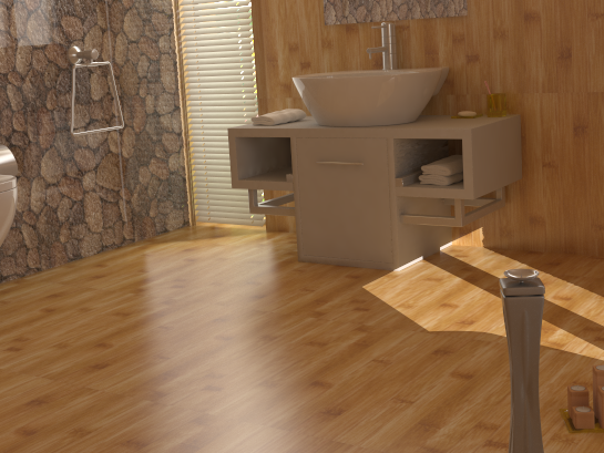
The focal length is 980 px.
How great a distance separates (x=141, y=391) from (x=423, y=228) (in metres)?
1.70

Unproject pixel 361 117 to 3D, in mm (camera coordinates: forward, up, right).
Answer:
(3934, 436, 239)

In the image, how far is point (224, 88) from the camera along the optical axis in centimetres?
483

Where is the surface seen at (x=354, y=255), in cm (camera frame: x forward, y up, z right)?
(403, -12, 21)

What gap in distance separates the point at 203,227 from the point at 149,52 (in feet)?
3.08

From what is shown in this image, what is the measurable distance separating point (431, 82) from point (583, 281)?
38.6 inches

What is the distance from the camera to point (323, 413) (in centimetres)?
254

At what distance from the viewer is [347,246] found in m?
4.04

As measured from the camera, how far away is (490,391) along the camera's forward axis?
2628mm

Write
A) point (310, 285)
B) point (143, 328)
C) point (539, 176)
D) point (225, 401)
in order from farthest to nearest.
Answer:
point (539, 176) → point (310, 285) → point (143, 328) → point (225, 401)

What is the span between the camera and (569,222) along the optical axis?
4.03 m

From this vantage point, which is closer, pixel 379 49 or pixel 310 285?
pixel 310 285

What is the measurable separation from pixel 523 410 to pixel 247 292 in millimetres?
1889

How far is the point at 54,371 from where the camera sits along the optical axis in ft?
9.77

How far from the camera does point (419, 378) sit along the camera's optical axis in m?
2.75

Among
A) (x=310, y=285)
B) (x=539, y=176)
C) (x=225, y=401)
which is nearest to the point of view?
(x=225, y=401)

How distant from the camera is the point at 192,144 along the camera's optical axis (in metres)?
5.04

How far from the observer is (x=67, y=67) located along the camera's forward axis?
4.30 meters

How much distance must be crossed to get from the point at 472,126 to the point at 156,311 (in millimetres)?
1361

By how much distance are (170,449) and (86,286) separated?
5.67 ft

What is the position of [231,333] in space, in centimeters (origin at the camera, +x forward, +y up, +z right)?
(325, -35, -23)

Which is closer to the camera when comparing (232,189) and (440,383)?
(440,383)

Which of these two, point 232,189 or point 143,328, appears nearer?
point 143,328
